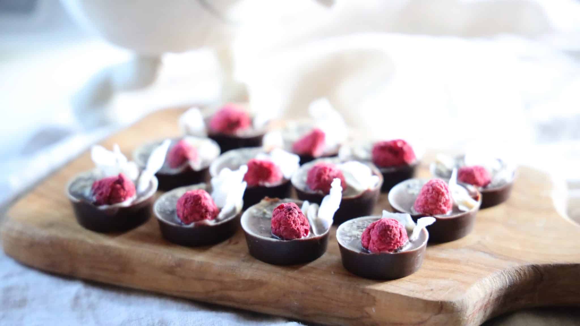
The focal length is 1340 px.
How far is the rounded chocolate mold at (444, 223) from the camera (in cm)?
54.6
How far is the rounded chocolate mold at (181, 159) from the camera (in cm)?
60.0
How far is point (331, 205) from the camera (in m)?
0.538
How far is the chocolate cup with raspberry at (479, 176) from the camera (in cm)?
57.5
